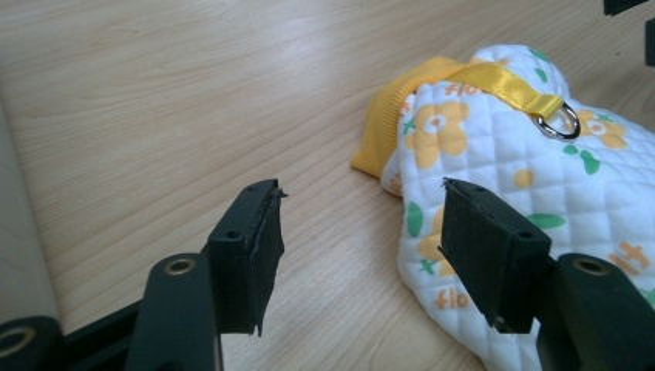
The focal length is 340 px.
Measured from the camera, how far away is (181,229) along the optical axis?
0.547 feet

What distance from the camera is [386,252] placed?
0.17 m

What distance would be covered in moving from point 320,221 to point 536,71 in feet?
0.40

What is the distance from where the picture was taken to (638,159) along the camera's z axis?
0.13 metres

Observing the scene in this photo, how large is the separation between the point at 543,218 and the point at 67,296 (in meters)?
0.20

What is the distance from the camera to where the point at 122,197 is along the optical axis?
0.17 m

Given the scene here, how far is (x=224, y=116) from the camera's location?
0.21 meters

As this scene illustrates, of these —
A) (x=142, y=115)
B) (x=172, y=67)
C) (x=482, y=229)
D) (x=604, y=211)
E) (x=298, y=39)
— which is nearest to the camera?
(x=482, y=229)

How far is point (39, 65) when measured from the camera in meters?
0.23

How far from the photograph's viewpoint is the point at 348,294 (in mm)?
154

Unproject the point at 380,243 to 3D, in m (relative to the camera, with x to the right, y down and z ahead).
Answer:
(0.028, 0.030, 0.169)

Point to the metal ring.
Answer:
(561, 122)

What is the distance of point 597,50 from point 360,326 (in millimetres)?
294

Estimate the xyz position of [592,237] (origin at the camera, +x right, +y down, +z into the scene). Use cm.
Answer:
(9.2, 1.8, 11.5)

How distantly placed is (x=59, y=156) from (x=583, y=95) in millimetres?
342

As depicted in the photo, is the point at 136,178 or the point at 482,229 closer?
the point at 482,229

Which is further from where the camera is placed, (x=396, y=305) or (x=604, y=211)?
(x=396, y=305)

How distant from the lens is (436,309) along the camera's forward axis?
142 millimetres
